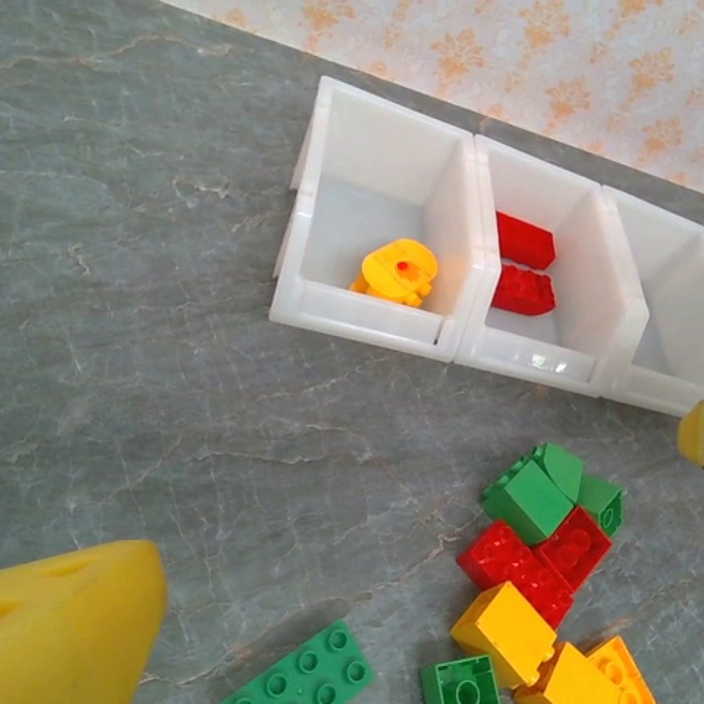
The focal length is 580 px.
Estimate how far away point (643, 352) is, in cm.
51.5
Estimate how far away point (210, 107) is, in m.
0.453
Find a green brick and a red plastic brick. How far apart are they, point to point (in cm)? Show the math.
Green brick: at (465, 681), depth ≈ 28.2 cm
Red plastic brick: at (497, 558), depth ≈ 33.0 cm
Difference in the image plane ≈ 4.9 cm
Depth difference = 33.0 - 28.2 = 4.8 cm
Straight-line distance = √(difference in the image plane² + depth difference²) = √(4.9² + 4.8²) = 6.9 cm
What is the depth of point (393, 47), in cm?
58.1
